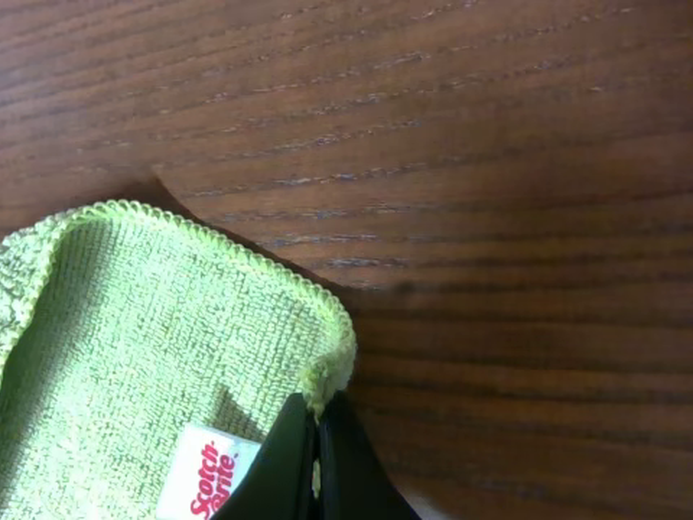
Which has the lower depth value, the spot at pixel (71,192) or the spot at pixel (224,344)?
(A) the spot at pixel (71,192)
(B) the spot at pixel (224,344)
(B)
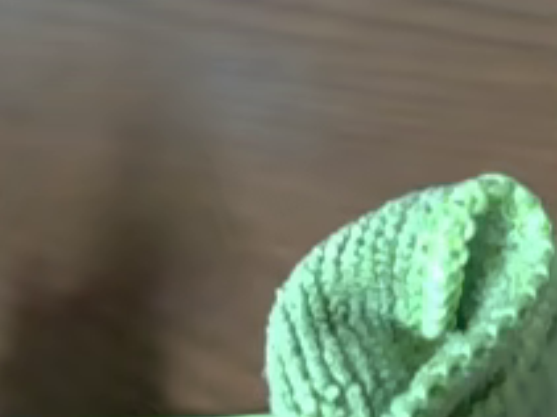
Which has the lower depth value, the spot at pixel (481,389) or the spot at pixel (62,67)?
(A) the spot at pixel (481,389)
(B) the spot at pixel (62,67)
(A)
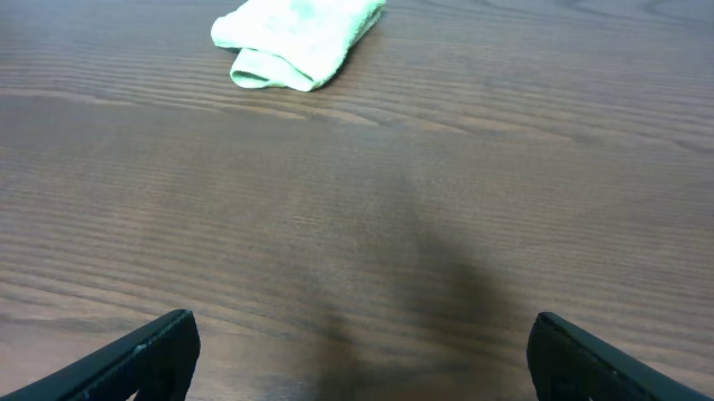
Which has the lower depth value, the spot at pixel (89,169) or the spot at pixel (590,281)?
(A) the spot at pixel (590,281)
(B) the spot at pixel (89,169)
(A)
